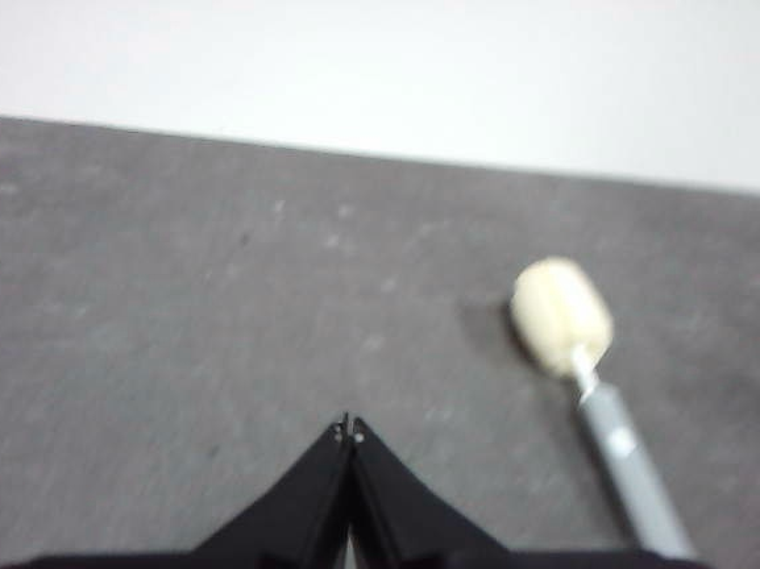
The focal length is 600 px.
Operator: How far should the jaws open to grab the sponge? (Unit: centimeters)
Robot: 6.1 cm
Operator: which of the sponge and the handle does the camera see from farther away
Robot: the sponge
